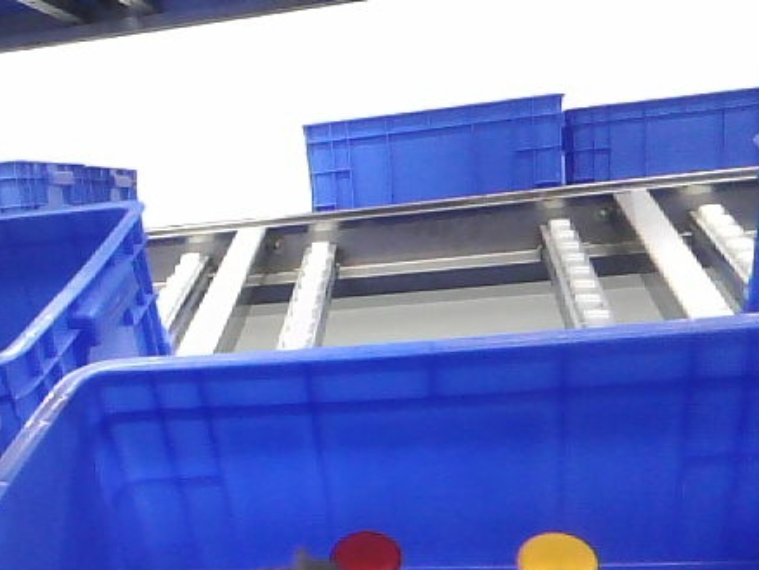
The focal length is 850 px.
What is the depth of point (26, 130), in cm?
218.5
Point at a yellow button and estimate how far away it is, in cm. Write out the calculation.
Pixel: (557, 563)
Endpoints: (517, 565), (598, 565)
Size in the image = 598 - 517 = 81 px
True size ≈ 3.9 cm
Distance from the camera = focal length * true size / size in the image = 850 * 3.9 / 81 = 40.9 cm
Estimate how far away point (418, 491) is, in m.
0.516
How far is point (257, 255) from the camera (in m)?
1.093
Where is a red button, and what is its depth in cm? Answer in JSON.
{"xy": [364, 560], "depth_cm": 45.6}
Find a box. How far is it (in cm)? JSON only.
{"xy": [458, 373], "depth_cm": 47.2}
